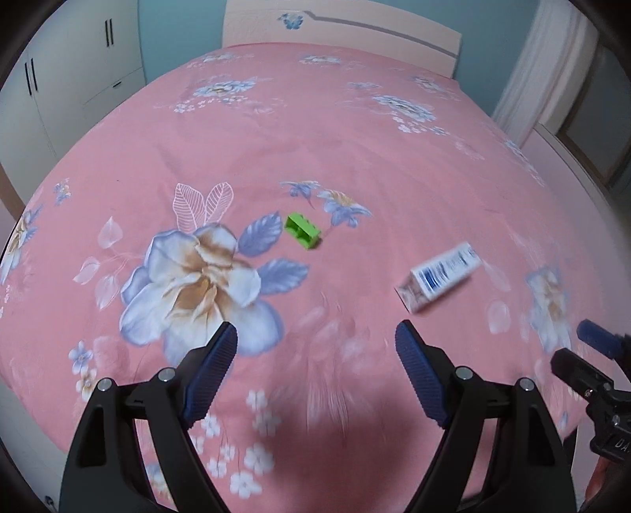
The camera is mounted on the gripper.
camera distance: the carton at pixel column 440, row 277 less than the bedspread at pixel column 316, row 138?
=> Yes
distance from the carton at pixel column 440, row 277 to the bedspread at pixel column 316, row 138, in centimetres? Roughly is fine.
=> 36
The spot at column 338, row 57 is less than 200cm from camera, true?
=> Yes
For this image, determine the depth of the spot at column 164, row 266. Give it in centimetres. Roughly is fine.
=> 26
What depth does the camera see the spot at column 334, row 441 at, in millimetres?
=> 181
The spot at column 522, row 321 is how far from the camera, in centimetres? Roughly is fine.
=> 27
